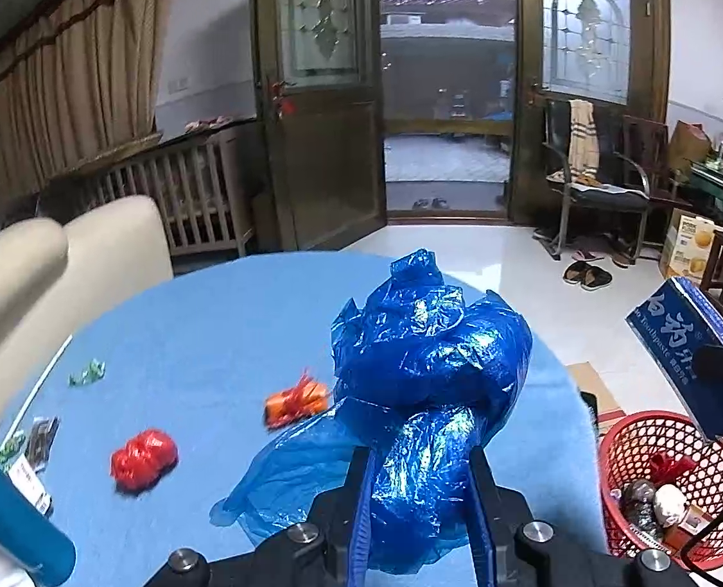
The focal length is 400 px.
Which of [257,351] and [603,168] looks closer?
[257,351]

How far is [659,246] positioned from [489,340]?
283.0 centimetres

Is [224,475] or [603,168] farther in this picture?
[603,168]

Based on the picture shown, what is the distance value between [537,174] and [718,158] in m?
1.338

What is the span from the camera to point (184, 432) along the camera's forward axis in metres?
0.411

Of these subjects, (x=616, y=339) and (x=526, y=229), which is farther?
(x=526, y=229)

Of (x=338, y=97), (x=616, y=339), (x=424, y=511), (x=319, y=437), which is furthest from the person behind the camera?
(x=338, y=97)

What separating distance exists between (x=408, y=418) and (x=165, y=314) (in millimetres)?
669

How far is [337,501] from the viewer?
0.084m

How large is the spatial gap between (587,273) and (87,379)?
2158 millimetres

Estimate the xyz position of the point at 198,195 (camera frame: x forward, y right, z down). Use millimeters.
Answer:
(2072, -926, -575)

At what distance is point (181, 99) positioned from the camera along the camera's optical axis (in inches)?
94.99

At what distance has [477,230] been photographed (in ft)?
8.646

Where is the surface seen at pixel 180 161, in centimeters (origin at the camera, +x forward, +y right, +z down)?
(195.9, -101.1, -76.2)

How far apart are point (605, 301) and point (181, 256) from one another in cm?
242.8

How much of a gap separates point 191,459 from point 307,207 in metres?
1.898

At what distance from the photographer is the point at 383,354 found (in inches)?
4.96

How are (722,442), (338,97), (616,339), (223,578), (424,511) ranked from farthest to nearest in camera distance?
(338,97)
(616,339)
(722,442)
(424,511)
(223,578)

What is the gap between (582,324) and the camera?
1571 millimetres

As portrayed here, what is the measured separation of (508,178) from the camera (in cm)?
265.7

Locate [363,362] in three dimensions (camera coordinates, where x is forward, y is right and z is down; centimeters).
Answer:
(12.9, 0.0, 2.3)

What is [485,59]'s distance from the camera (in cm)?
235.0

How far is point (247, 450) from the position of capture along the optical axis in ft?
1.258
